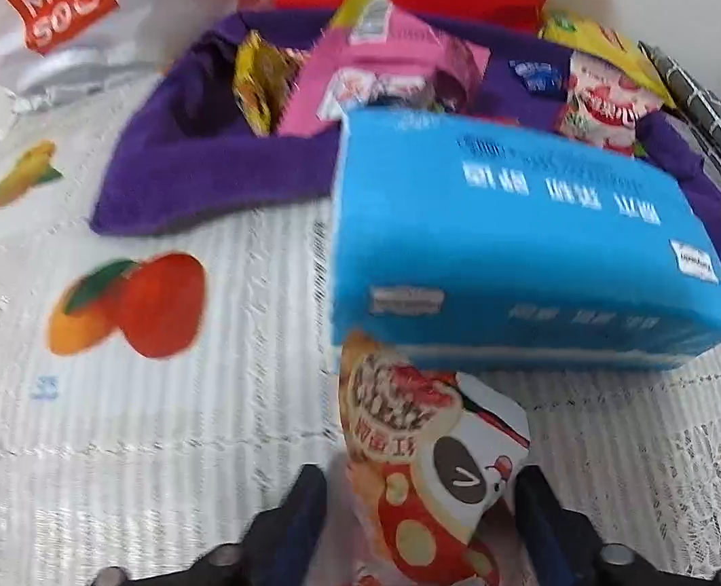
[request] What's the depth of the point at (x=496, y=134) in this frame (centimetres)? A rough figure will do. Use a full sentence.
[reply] The point at (x=496, y=134) appears at a camera distance of 14cm.
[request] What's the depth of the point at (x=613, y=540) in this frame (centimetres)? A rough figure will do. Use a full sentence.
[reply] The point at (x=613, y=540) appears at a camera distance of 11cm.
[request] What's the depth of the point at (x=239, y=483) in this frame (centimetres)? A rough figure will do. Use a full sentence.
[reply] The point at (x=239, y=483) appears at a camera distance of 12cm.
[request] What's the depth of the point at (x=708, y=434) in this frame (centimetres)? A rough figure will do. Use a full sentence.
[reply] The point at (x=708, y=434) appears at a camera distance of 14cm.
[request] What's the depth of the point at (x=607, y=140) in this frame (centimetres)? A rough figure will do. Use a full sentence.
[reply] The point at (x=607, y=140) appears at a camera distance of 22cm.
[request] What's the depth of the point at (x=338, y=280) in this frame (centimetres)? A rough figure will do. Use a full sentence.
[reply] The point at (x=338, y=280) appears at a camera distance of 10cm.
